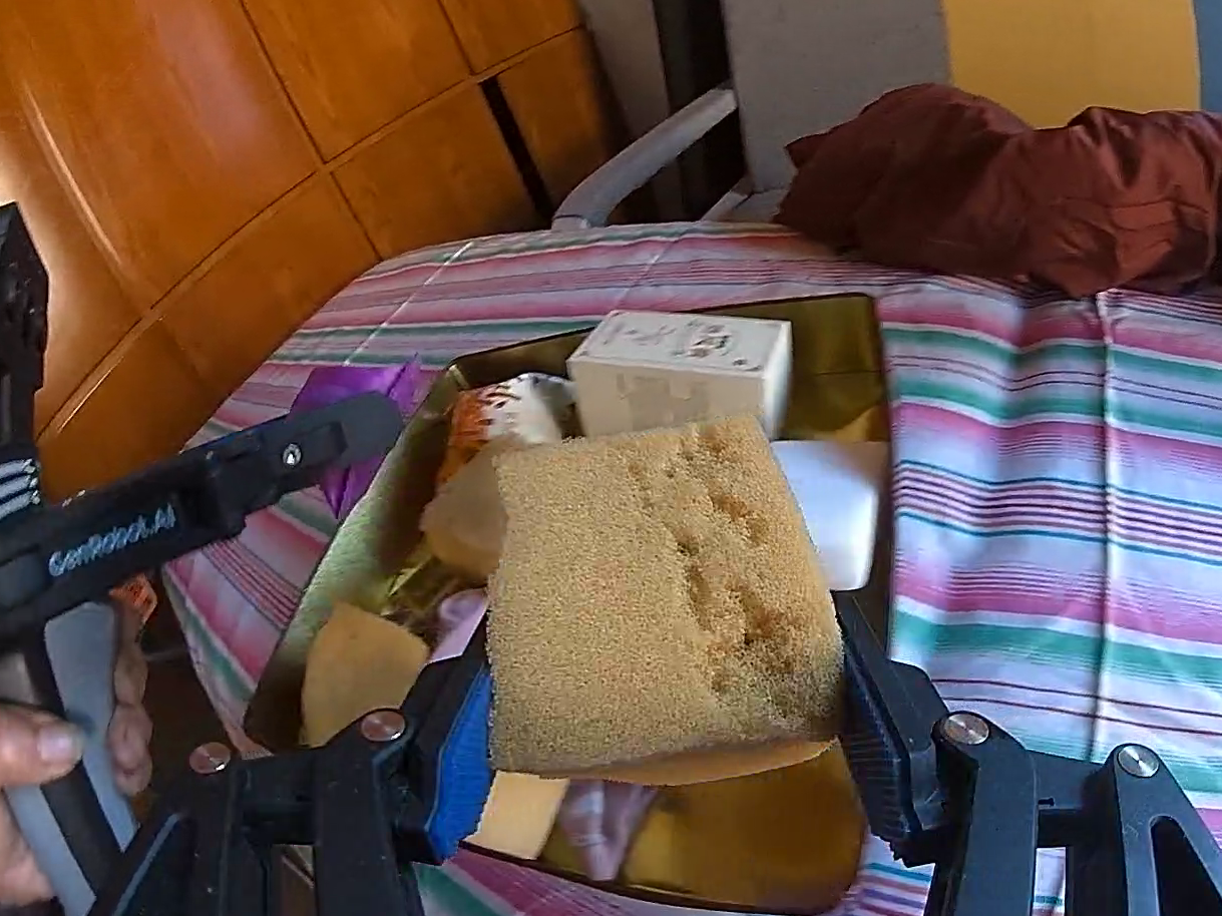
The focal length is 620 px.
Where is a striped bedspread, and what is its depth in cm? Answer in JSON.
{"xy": [1128, 553], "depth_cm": 20.6}
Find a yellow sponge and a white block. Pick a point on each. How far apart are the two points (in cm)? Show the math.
Yellow sponge: at (661, 602), depth ≈ 10.3 cm
White block: at (650, 368), depth ≈ 27.9 cm
Difference in the image plane ≈ 6.2 cm
Depth difference = 27.9 - 10.3 = 17.6 cm
Straight-line distance = √(difference in the image plane² + depth difference²) = √(6.2² + 17.6²) = 18.7 cm
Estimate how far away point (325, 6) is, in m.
0.740
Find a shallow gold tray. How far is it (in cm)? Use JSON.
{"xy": [777, 838], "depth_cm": 18.4}
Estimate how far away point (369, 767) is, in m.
0.066
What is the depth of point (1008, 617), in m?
0.211
